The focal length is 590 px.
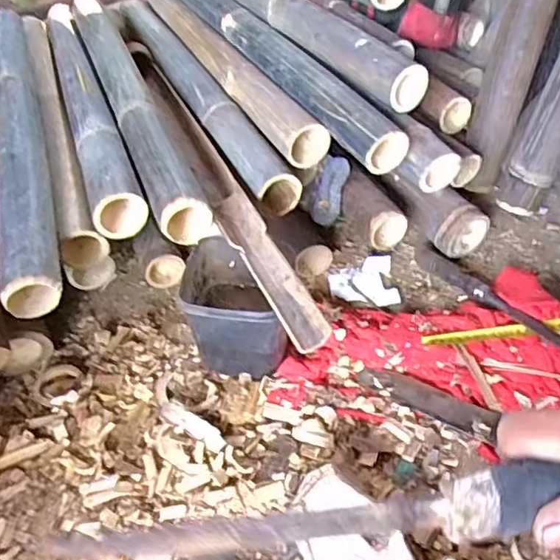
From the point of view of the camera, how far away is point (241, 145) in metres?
0.712

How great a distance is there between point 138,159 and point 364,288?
315mm

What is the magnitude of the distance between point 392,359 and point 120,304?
348mm

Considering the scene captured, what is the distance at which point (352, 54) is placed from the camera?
0.708m

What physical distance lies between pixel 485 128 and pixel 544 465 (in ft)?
2.056

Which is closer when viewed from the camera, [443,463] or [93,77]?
[443,463]

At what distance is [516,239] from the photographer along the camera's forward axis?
31.12 inches

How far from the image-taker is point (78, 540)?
54.4 centimetres

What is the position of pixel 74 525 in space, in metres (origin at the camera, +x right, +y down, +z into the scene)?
(-0.189, 0.226, 0.555)

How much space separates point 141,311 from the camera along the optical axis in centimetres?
74.3

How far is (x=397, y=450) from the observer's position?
1.909 ft

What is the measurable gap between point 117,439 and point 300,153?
38.5cm

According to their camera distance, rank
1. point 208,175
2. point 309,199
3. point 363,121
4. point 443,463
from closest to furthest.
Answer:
point 443,463 < point 363,121 < point 208,175 < point 309,199

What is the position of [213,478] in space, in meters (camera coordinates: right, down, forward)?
(-0.063, 0.188, 0.567)

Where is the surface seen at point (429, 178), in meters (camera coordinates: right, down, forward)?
(0.173, -0.118, 0.677)

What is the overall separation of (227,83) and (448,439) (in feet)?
1.783

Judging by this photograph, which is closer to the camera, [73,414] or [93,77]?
[73,414]

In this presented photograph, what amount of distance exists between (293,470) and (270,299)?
0.544 ft

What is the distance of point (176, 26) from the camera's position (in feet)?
3.164

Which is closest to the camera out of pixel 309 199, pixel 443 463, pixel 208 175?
pixel 443 463

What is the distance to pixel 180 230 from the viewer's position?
2.006 feet

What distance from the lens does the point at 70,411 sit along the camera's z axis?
62.8 cm

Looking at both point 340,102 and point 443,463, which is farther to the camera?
point 340,102
